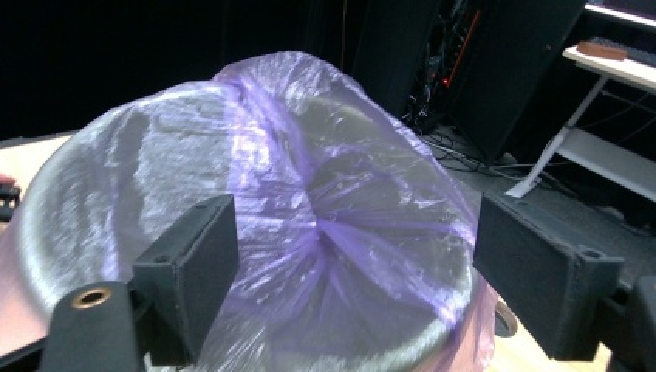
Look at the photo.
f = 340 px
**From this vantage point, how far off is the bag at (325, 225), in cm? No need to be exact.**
20 centimeters.

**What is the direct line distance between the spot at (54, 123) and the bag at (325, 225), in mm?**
1318 millimeters.

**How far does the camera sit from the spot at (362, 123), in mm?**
207 millimeters.

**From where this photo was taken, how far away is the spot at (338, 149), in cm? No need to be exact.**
21 centimeters.

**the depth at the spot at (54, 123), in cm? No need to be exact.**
112 centimeters.

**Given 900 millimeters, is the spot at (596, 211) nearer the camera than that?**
No.

